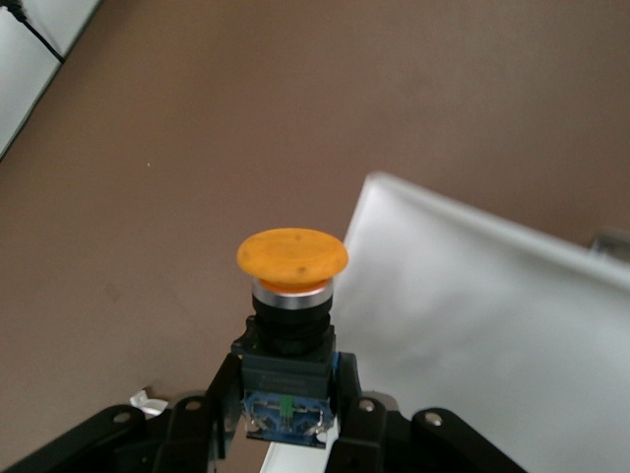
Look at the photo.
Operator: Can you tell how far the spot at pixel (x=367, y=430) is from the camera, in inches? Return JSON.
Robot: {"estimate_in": 4.2}
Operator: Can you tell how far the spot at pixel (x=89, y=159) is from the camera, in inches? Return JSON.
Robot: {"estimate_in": 22.0}
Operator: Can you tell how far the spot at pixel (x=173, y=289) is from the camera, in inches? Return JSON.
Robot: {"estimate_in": 21.8}
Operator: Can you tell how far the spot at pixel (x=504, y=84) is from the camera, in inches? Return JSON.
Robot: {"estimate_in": 15.1}
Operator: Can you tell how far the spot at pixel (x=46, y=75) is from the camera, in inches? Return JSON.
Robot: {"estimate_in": 21.6}
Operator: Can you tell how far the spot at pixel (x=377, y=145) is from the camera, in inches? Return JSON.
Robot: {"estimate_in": 17.0}
